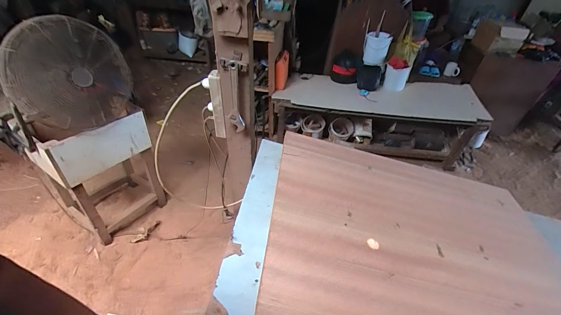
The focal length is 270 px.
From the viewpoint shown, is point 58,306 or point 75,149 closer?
point 58,306

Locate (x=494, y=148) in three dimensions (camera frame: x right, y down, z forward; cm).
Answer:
(184.2, -8.0, 233.5)

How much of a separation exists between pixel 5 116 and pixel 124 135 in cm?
99.2

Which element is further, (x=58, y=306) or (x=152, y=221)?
(x=152, y=221)

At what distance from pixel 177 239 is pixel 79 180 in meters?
0.611

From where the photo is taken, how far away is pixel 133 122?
1.384m

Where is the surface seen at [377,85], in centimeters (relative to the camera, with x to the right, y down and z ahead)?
(72.1, -53.3, 201.3)

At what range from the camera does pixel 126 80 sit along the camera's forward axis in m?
1.321

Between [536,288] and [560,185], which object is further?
[560,185]

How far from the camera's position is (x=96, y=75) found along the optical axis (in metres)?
1.260

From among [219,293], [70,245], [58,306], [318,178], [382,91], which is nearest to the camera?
[58,306]

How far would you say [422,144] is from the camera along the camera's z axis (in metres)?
2.137

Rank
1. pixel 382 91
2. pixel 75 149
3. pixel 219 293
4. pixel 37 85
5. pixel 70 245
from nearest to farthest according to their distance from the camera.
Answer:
1. pixel 219 293
2. pixel 37 85
3. pixel 75 149
4. pixel 70 245
5. pixel 382 91

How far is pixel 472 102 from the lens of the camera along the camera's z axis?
186.1 cm

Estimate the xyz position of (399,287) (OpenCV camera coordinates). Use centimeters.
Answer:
(22.3, 24.4, 50.8)

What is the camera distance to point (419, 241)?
2.021 ft

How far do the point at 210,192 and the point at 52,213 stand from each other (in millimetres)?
912

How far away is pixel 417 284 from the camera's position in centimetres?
52.3

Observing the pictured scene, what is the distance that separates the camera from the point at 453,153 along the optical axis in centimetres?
203.4

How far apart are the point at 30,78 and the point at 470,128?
2.356 m

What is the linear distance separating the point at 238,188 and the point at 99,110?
0.713 m

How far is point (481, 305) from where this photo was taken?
0.517 metres

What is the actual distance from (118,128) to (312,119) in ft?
4.555
